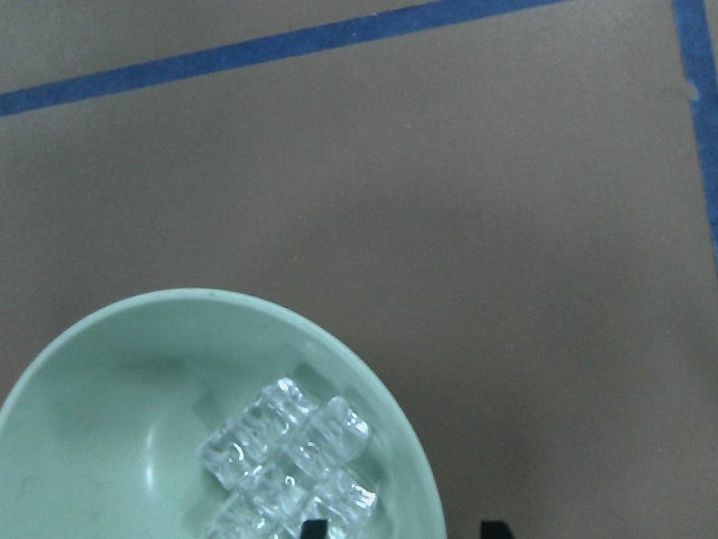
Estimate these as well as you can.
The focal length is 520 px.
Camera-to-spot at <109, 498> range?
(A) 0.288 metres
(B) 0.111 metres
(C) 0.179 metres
C

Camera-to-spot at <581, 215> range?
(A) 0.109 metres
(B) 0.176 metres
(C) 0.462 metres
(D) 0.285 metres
B

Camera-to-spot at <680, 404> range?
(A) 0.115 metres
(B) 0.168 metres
B

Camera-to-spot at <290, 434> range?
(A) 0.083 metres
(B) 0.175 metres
B

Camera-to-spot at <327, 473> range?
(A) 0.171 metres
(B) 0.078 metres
A

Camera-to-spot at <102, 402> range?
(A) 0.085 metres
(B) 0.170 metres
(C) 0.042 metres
B

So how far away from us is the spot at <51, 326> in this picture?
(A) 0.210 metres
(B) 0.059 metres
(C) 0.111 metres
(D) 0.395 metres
A

